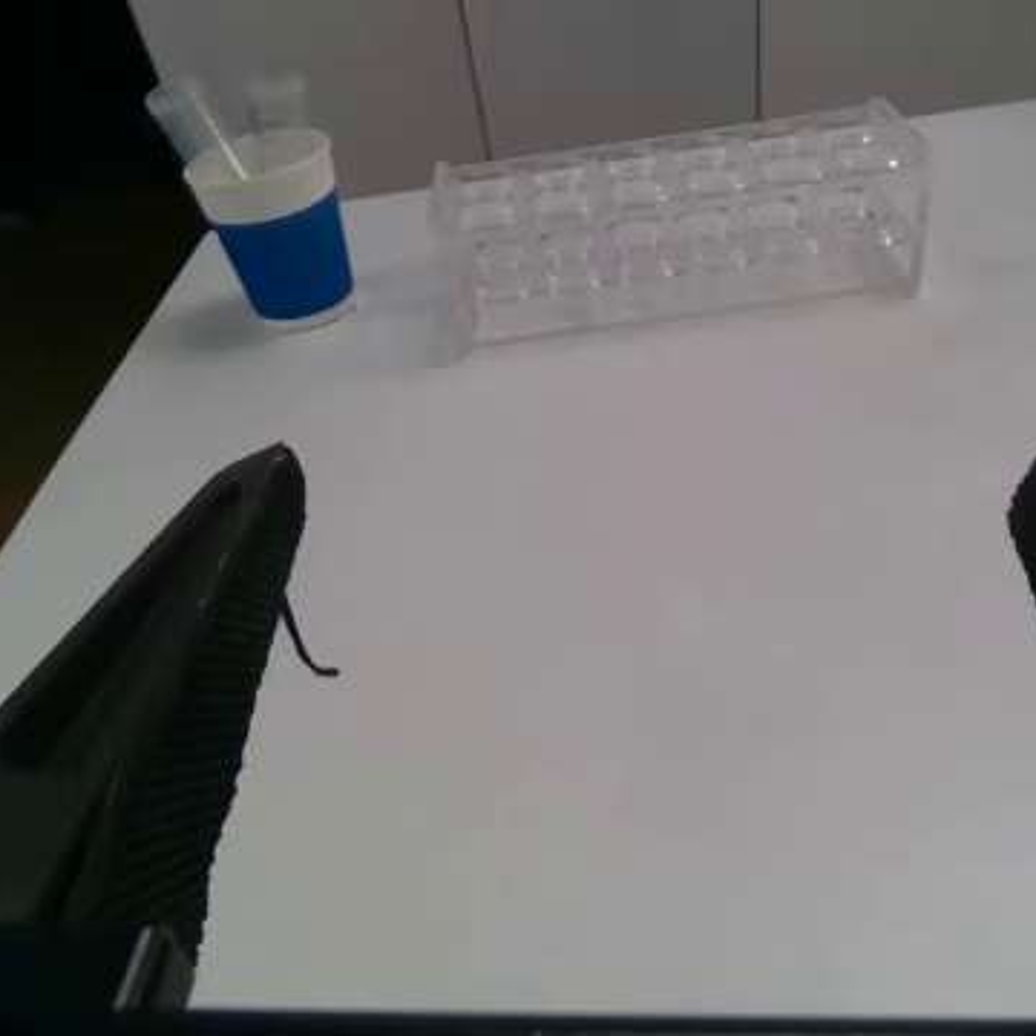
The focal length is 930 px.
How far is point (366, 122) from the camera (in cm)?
127.5
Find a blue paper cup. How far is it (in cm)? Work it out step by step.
Pixel: (277, 220)
Opposite edges: (254, 139), (286, 329)
Apparent size = √((286 - 254)² + (329 - 139)²) = 193 px
Actual size ≈ 10.0 cm
Depth = focal length × actual size / apparent size = 930 × 10.0 / 193 = 48.2 cm
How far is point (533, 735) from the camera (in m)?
0.299
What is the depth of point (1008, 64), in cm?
107.3
